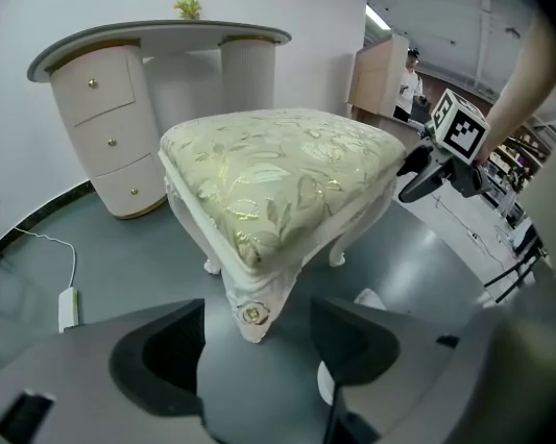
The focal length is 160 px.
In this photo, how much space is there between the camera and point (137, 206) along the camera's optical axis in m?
0.55

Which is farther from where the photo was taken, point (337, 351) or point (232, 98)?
point (232, 98)

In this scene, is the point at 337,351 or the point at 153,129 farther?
the point at 153,129

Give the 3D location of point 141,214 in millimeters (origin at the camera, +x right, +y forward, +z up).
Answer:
(-636, 578, 40)

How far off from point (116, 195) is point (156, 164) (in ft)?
0.75

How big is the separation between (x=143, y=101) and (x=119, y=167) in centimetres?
27.6

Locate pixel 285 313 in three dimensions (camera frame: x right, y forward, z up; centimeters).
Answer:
(2.4, 39.8, -25.1)

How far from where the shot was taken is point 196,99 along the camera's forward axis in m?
0.80

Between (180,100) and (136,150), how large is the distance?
584mm

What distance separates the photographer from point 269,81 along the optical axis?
2.105 feet

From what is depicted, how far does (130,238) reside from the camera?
0.50 metres

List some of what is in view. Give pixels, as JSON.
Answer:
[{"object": "white dressing table", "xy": [165, 37]}]

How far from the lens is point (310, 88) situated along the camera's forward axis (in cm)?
114.2

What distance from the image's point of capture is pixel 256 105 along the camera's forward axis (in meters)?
0.71

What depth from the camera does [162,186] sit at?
2.038 ft

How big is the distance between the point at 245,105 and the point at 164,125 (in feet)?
1.90

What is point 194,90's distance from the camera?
2.458ft
